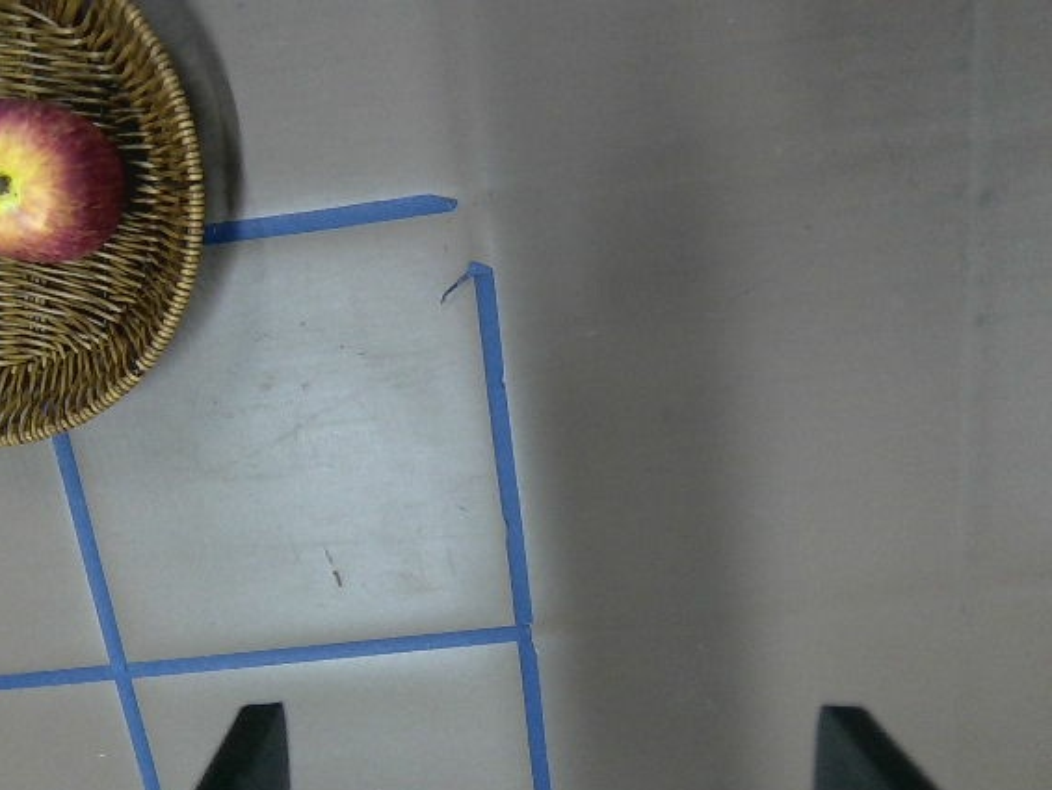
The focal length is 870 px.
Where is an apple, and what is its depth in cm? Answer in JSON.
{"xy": [38, 171], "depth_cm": 36.8}
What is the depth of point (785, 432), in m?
0.452
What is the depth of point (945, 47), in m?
0.393
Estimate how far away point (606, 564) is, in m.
0.479
